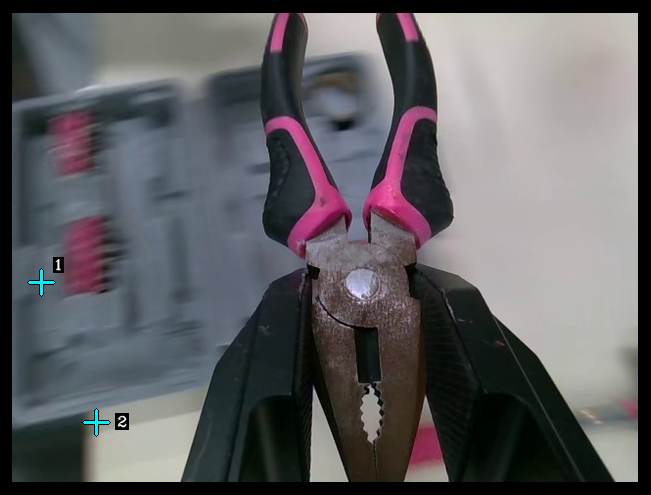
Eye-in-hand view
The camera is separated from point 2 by 21.5 cm.
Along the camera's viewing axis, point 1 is 22.7 cm out.
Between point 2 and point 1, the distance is 8.9 cm.
